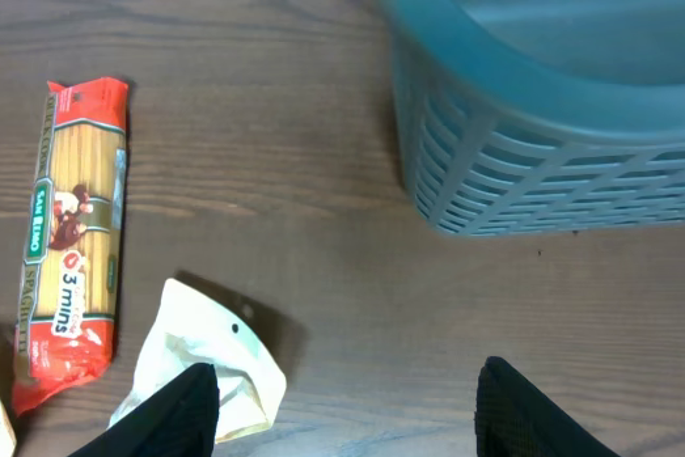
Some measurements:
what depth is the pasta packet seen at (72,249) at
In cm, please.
36.5 centimeters
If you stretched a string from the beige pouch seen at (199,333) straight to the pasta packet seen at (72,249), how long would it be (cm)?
13.3 centimeters
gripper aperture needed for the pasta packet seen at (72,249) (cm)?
7.8 centimeters
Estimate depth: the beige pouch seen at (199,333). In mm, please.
355 millimeters
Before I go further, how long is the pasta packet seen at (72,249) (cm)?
28.0 centimeters
